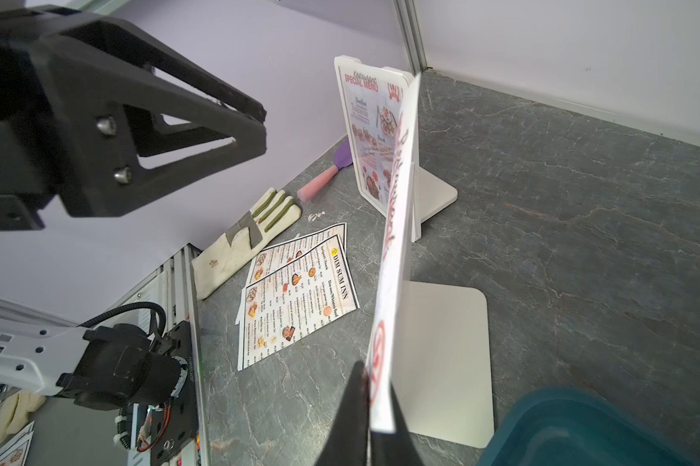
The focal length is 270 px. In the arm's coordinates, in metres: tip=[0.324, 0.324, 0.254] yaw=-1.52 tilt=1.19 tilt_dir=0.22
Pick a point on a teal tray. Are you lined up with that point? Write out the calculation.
Teal tray: pixel (562, 431)
Spot straight below the gripper: (457, 434)
Error right in the image ≈ 0.089 m
Error up in the image ≈ 0.001 m
Image right, in the arm's axes = (cos(yaw), sin(yaw)) = (cos(-1.52), sin(-1.52)) = (0.051, -0.999)
Image up, in the arm's axes = (-sin(yaw), cos(yaw)) = (0.999, 0.051)
Move = error right × image right + error up × image up = 0.089 × (0.051, -0.999) + 0.001 × (0.999, 0.051) = (0.006, -0.089) m
New position = tip + move = (0.324, 0.324) + (0.006, -0.089) = (0.330, 0.235) m
Distance to move = √(0.006² + (-0.089)²) = 0.089 m
Lined up (within 0.02 m)? 0.089 ≥ 0.02, so no
